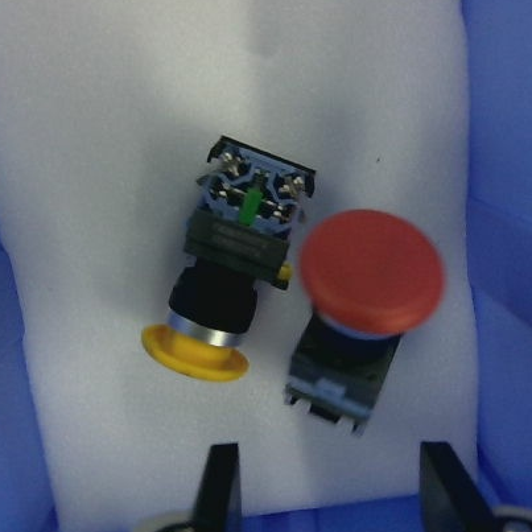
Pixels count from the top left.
to point at the white foam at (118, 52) how must the gripper move in left right and up down
I need it in inches. Just the number. Use signs: + is right and down.
Answer:
(-2.8, -4.8)
Gripper needs to go left or right to reach the red-capped button?
Answer:
right
What is the depth gap between the gripper fingertips and the white foam, along the approach direction only? I need it in inches. Just the number.
Answer:
2.7
How far does the hand have to reach forward to get level with the red-capped button? I need it in inches. Just the number.
Answer:
1.3
